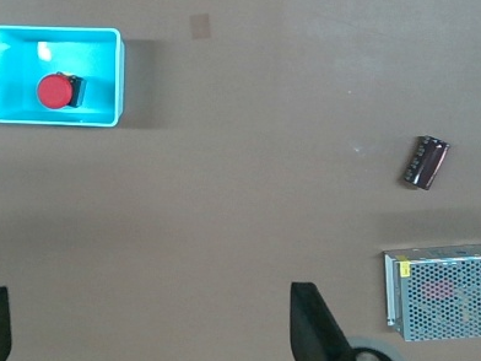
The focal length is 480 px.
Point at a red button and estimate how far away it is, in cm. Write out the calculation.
Pixel: (54, 89)
Endpoints: (37, 91), (73, 91)
Span in pixels = 73 − 37 = 36 px
True span ≈ 3.9 cm
Depth = focal length × true span ÷ span in pixels = 480 × 3.9 ÷ 36 = 52.0 cm
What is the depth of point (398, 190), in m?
0.586
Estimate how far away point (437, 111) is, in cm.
57.8
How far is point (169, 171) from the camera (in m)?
0.597
